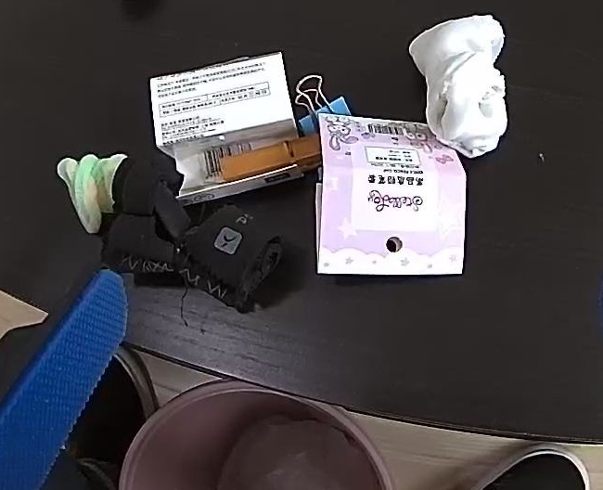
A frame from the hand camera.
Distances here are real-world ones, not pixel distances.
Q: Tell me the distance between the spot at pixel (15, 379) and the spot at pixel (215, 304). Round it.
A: ~18 centimeters
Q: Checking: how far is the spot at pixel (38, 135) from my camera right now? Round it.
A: The depth is 32 centimeters.
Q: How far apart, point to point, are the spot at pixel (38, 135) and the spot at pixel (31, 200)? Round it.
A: That's roughly 4 centimeters.
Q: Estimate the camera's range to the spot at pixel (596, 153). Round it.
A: About 25 centimeters.
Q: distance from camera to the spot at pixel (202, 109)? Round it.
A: The spot at pixel (202, 109) sits about 25 centimeters away.
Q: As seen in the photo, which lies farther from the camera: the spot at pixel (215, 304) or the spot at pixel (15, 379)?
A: The spot at pixel (215, 304) is the more distant one.
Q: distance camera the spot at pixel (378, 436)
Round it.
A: It's 59 centimeters away.
